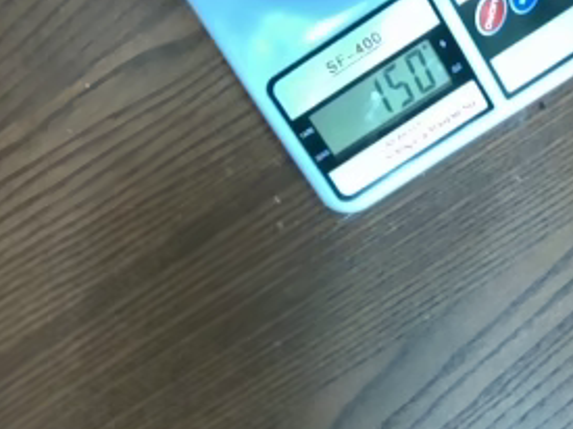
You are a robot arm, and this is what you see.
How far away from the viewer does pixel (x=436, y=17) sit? The camera sees pixel (x=436, y=17) at a depth of 9.5in.
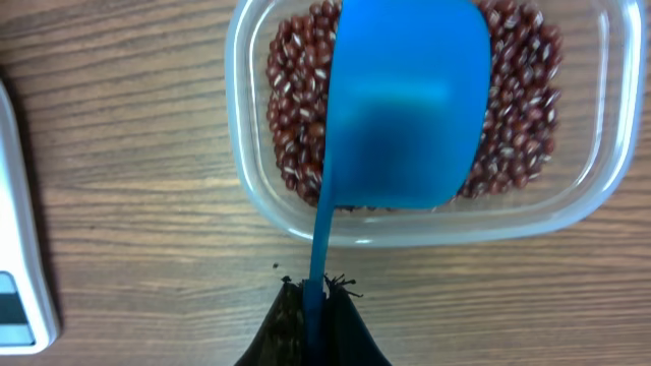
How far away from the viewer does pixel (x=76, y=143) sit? The camera sees pixel (x=76, y=143) at a depth of 8.0in.
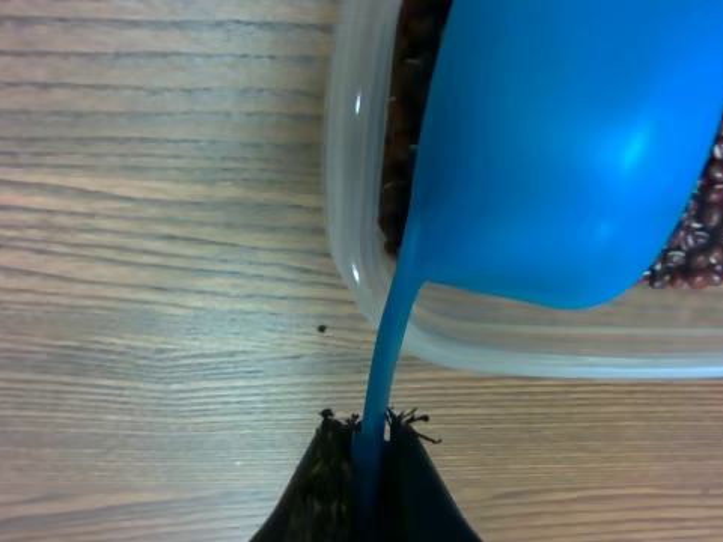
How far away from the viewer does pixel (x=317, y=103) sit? The camera sees pixel (x=317, y=103) at a depth of 6.4in.
